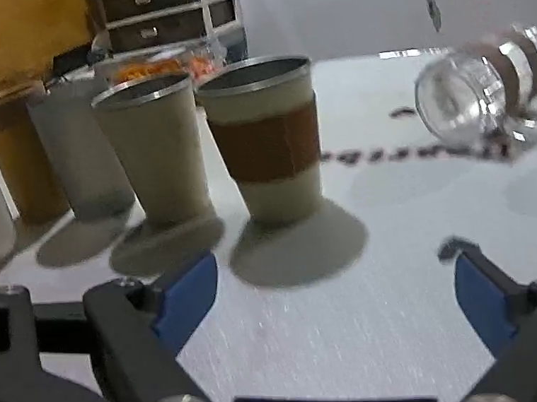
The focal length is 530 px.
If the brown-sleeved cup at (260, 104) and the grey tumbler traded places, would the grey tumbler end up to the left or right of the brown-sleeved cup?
right

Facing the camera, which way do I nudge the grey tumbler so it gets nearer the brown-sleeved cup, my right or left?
left

